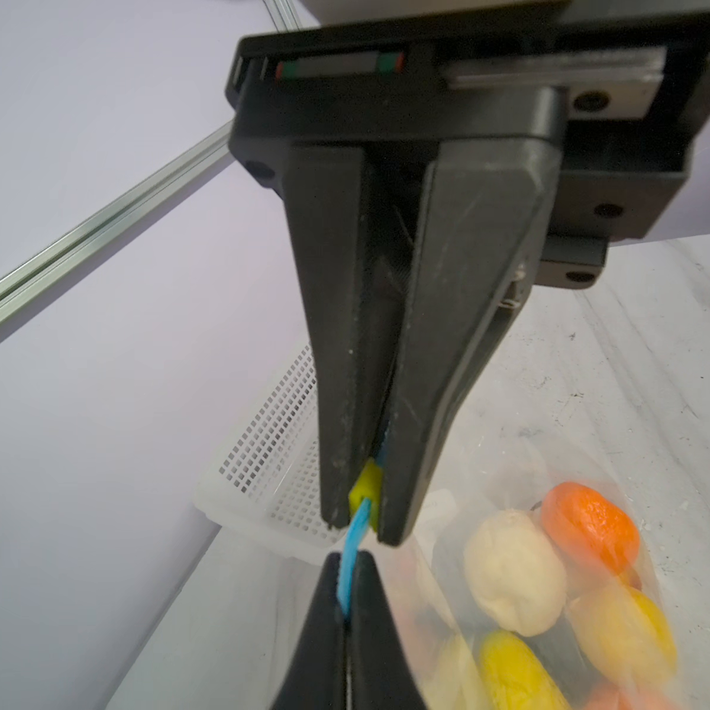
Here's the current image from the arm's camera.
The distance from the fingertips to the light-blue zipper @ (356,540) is 1.2 cm.
